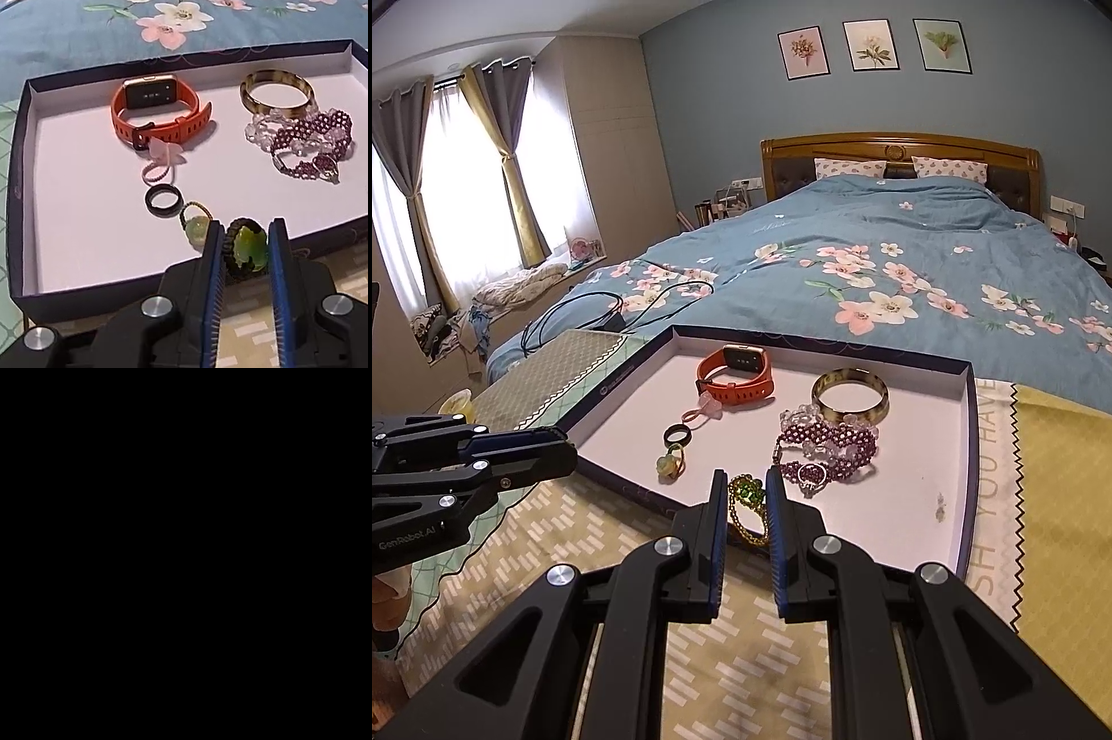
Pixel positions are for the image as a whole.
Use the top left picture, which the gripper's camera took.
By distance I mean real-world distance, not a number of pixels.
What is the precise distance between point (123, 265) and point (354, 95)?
9.60 inches

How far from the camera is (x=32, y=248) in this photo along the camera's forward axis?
0.211m

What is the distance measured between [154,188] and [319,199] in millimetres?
104

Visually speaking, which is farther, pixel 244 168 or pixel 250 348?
pixel 244 168

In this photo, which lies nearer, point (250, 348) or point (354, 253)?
point (250, 348)

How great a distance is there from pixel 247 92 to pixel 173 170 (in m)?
0.095

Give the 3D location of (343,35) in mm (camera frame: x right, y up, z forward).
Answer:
(254, 237, 553)

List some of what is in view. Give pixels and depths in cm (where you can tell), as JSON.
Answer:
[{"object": "shallow box", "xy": [19, 169], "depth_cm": 22.6}, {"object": "tortoiseshell bangle", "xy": [278, 97]}, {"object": "black ring", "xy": [163, 198]}, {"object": "tray", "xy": [24, 131], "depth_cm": 25.4}, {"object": "green beaded ring", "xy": [246, 249]}, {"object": "pale green ring", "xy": [195, 225]}]

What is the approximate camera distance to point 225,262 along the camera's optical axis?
0.403 feet

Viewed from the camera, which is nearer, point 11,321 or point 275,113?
point 11,321

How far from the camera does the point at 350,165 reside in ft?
0.834

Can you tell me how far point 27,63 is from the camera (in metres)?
0.456

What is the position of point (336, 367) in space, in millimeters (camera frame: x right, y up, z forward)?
(28, -37, 66)

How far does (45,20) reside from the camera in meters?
0.511

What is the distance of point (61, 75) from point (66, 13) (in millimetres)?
300

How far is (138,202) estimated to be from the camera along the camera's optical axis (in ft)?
0.779

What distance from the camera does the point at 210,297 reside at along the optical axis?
8.9 centimetres

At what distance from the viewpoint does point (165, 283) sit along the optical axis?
0.322 ft
